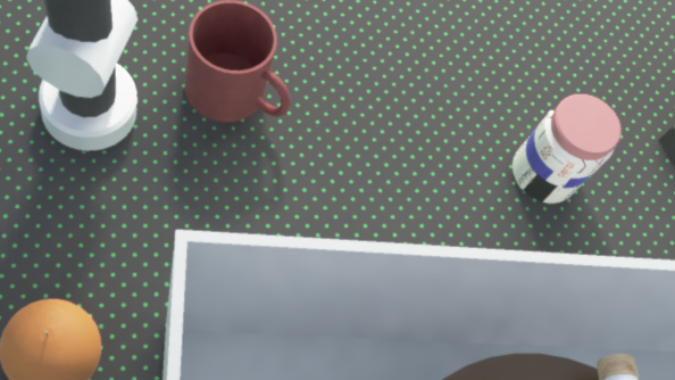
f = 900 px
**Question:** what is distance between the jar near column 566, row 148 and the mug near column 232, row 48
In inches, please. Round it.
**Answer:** 14

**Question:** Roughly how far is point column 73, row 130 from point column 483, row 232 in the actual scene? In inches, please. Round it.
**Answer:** 17

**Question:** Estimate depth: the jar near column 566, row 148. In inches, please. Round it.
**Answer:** 35

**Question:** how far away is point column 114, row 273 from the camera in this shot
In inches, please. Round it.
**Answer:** 33

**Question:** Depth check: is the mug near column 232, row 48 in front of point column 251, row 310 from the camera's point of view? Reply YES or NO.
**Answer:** NO

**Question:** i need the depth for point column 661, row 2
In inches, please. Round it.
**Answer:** 45

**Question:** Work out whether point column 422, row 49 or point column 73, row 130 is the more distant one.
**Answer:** point column 422, row 49

